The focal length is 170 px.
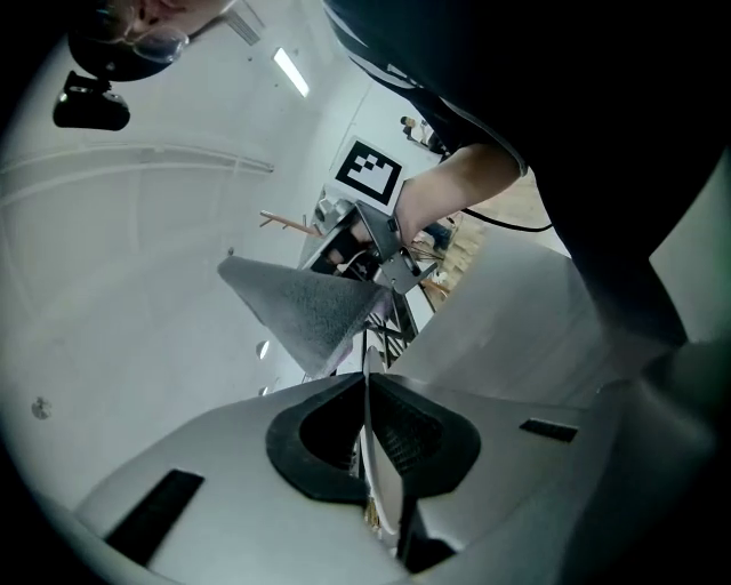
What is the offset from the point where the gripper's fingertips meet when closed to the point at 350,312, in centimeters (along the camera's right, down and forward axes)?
(-1.9, -3.6, 1.8)

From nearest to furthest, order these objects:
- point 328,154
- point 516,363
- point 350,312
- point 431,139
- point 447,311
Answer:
point 350,312 < point 516,363 < point 447,311 < point 431,139 < point 328,154

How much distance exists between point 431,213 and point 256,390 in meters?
8.145

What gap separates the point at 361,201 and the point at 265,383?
8070 millimetres

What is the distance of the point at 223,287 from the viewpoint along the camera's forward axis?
3.316 metres

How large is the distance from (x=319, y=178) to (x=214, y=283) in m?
3.250

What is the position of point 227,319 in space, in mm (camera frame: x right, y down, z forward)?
(-3517, 766, 3717)

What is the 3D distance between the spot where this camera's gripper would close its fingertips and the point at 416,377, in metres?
0.552

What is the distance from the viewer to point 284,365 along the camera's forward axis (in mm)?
5931

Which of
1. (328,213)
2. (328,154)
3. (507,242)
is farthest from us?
(328,154)

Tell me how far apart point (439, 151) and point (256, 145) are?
143.72 inches

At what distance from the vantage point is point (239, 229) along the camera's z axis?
3.274 m

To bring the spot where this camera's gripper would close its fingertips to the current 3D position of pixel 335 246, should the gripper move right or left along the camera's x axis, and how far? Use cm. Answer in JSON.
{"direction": "left", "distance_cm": 3.6}

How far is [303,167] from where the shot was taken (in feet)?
10.741

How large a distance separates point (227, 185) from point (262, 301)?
3789 millimetres

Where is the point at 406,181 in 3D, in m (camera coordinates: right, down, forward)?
(0.043, -0.114, 0.162)

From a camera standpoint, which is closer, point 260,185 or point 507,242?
point 507,242

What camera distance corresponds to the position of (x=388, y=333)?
1.428m

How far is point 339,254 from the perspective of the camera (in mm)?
161

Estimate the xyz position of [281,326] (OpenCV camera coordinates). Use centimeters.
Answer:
(-6.6, 2.9, 12.7)

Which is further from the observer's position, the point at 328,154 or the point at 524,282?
the point at 328,154

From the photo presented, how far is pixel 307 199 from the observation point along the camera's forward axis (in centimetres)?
361.4

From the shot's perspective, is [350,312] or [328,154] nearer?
[350,312]

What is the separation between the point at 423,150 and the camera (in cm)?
317.4

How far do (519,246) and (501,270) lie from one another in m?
0.079

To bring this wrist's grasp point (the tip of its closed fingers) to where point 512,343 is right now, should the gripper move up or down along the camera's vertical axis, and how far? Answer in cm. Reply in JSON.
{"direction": "down", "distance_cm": 6.1}

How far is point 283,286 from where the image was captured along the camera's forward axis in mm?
127
